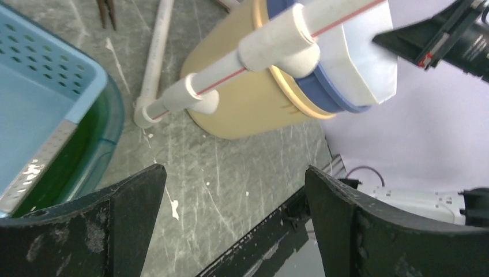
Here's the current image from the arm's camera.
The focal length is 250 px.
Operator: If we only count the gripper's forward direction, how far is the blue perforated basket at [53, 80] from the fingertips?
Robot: roughly 13.6 cm
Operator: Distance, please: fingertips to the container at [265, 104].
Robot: roughly 22.4 cm
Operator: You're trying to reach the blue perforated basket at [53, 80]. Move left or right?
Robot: left
